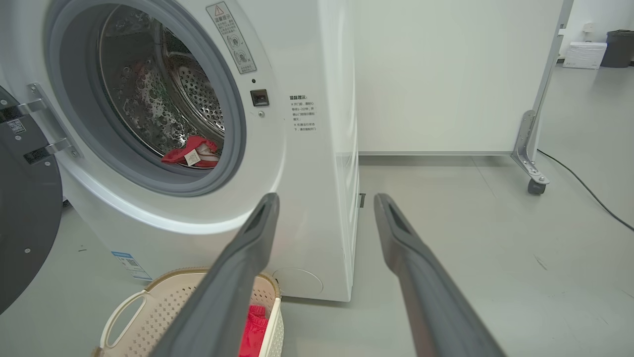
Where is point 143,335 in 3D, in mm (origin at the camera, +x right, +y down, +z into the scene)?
(-310, 286, 427)

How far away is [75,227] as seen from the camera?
34.63 inches

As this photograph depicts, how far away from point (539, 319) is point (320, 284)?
1.419ft

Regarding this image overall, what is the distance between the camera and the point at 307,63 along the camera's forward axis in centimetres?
25.8

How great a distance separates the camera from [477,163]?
93.0cm

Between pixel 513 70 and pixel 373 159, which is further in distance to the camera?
pixel 373 159

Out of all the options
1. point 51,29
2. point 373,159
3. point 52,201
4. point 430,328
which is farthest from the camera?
point 373,159

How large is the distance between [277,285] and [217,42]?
1.214ft

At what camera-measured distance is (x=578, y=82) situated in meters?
1.62

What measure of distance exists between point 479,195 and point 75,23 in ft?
3.30

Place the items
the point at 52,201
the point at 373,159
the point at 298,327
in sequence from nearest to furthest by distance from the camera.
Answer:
the point at 52,201, the point at 298,327, the point at 373,159

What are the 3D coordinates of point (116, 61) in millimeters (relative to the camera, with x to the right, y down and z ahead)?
(-377, -220, 449)

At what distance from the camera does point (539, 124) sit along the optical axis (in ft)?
2.56

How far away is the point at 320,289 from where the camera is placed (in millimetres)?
487

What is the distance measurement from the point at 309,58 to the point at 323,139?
0.303 ft

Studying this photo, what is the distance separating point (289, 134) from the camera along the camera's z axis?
0.31 metres

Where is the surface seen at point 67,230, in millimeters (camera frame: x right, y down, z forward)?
(-923, 196, 873)

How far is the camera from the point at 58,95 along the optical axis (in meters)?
0.36

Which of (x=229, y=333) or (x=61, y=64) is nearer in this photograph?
(x=229, y=333)

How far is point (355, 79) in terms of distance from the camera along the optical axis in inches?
31.76

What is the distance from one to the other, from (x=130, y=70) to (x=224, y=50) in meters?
0.37

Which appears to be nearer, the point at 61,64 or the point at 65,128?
the point at 61,64

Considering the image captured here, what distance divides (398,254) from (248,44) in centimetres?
27.9
